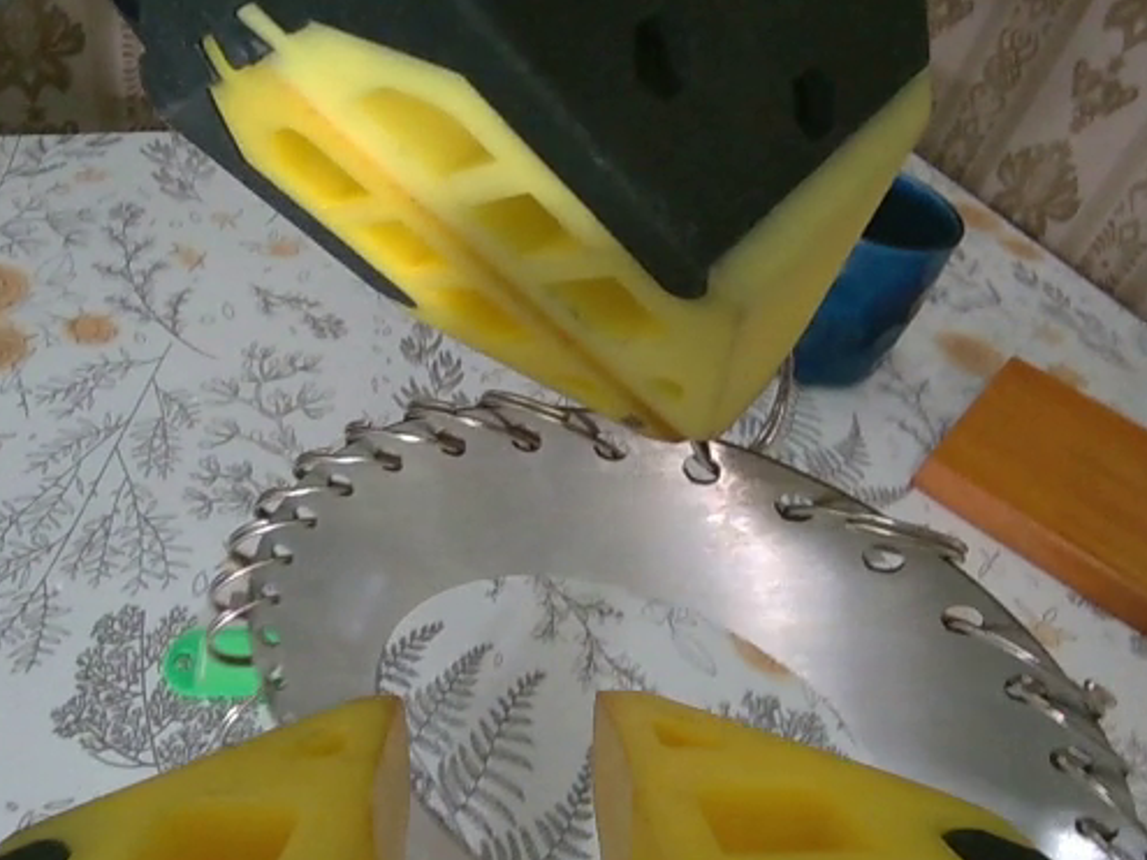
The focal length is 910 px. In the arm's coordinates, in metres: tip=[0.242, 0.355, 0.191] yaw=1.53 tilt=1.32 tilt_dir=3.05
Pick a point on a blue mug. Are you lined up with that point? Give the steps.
Blue mug: pixel (884, 300)
Going straight down, the gripper lands: below the image
Offset right in the image ≈ 0.199 m
Offset up in the image ≈ 0.284 m
Image right, in the arm's axes = (cos(yaw), sin(yaw)) = (cos(1.53), sin(1.53)) = (0.041, 0.999)
Image up, in the arm's axes = (-sin(yaw), cos(yaw)) = (-0.999, 0.041)
Move = offset right · image right + offset up · image up = 0.199 · (0.041, 0.999) + 0.284 · (-0.999, 0.041) = (-0.276, 0.210) m
New position = tip + move = (0.242, 0.355) + (-0.276, 0.210) = (-0.034, 0.565) m
Distance to move = √((-0.276)² + 0.210²) = 0.347 m
Lined up (within 0.02 m)? 0.347 ≥ 0.02, so no
